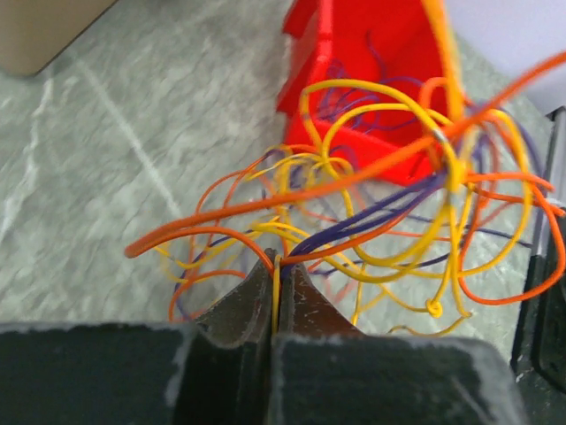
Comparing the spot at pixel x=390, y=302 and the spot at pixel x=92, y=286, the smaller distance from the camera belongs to the spot at pixel x=92, y=286.
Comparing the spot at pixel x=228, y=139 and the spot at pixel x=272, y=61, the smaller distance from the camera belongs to the spot at pixel x=228, y=139.
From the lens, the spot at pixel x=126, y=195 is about 9.2 inches away.
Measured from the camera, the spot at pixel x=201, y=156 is 10.4 inches away.
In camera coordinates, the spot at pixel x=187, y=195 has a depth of 9.8 inches.
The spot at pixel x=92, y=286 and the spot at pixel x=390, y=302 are 7.8 inches apart.
